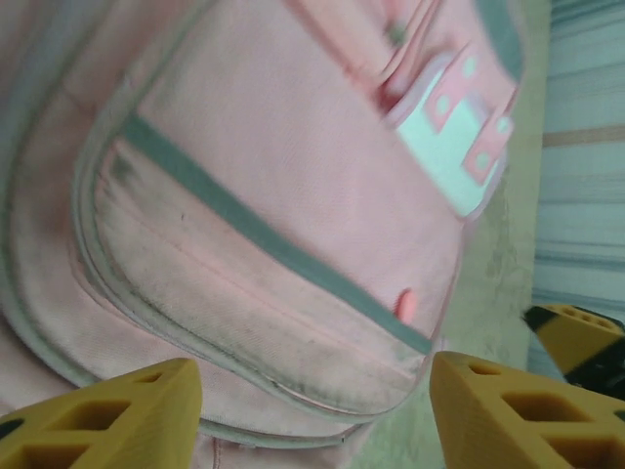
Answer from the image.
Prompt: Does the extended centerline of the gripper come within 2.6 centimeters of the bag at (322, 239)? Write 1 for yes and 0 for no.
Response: 1

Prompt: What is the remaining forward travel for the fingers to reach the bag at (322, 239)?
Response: around 98 millimeters

